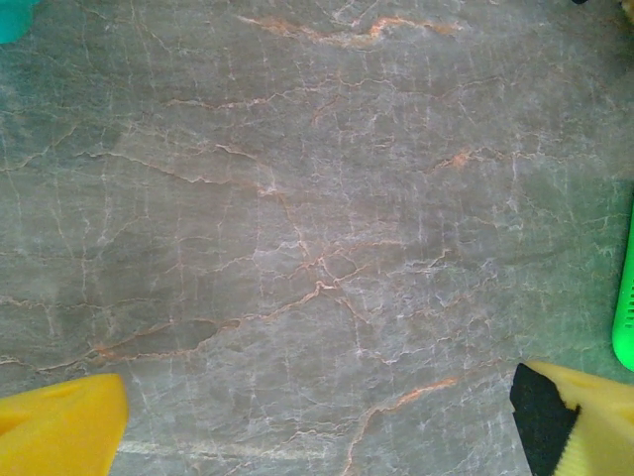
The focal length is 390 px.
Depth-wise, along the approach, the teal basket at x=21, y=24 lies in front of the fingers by 13.6 cm.
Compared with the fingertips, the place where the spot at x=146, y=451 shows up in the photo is lower.
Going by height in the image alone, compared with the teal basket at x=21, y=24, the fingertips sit lower.
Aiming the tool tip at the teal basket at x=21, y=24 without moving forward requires 14.0 cm left and 8.3 cm up.
